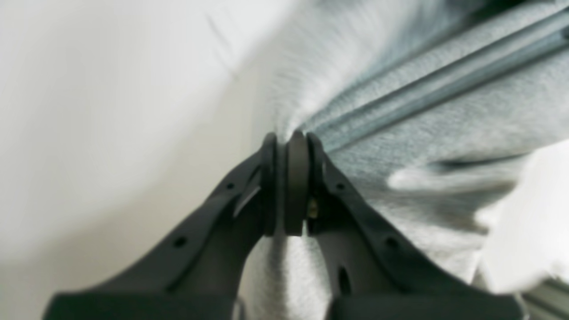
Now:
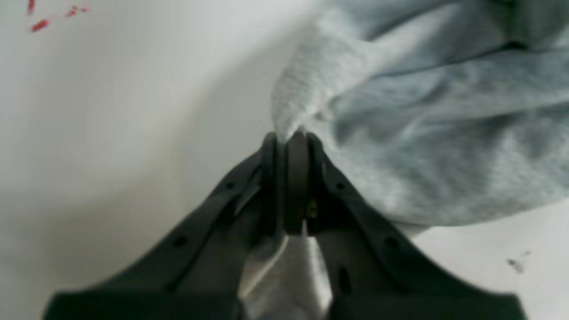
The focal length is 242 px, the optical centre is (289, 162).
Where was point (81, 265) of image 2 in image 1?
out of view
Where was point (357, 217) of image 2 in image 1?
on the gripper
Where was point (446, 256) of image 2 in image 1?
hidden
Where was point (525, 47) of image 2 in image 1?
out of view
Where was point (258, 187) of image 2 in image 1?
on the gripper
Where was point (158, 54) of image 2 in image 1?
out of view
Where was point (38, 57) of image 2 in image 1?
out of view
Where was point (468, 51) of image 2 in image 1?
out of view
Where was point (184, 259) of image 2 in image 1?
on the gripper
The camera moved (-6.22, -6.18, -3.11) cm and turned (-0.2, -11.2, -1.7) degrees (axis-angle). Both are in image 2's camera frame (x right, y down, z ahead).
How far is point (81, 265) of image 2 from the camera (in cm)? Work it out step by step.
Match in image 1: out of view, so can't triangulate
Depth ~ 20.5 cm
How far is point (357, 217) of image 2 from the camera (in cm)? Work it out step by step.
Match in image 1: it moves with the camera, so can't triangulate
Depth ~ 7.0 cm
